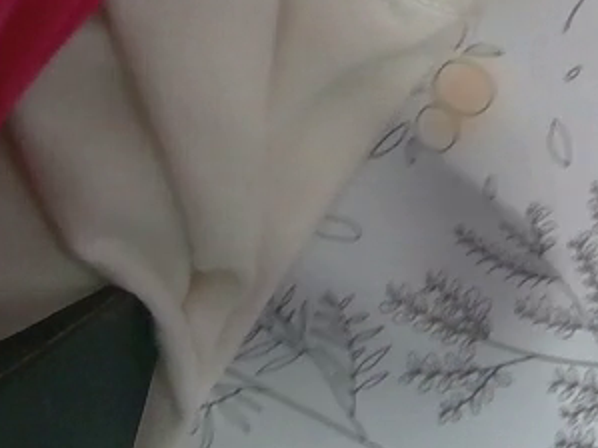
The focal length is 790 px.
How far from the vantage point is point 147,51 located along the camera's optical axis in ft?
0.46

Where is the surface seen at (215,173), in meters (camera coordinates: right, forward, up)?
(-0.015, 0.145, 0.009)

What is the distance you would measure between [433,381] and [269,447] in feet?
0.12

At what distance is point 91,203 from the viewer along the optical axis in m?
0.14

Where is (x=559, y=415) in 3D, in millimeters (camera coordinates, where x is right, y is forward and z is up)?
(59, 173, -43)

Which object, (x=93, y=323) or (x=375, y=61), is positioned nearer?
(x=93, y=323)

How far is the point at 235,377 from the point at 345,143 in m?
0.05

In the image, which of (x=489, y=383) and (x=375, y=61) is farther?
(x=489, y=383)

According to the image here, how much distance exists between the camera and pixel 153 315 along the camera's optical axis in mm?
149

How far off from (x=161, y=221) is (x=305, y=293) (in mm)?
34

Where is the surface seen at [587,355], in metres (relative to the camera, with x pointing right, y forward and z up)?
(0.064, 0.170, -0.029)

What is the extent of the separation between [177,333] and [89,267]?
0.067ft

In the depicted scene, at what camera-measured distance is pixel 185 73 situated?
0.14 m

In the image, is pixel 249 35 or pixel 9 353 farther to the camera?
pixel 249 35

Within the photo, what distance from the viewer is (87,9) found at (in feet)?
0.45

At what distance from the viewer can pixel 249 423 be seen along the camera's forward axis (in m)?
0.17

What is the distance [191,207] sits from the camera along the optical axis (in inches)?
5.75

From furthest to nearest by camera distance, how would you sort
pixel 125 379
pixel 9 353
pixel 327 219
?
pixel 327 219 > pixel 125 379 > pixel 9 353

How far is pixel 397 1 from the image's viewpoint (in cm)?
14.4

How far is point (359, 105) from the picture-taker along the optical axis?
0.15 meters

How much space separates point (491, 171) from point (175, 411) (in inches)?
3.15

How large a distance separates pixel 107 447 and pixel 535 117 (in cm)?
10.2

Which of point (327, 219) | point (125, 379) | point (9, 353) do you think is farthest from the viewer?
point (327, 219)
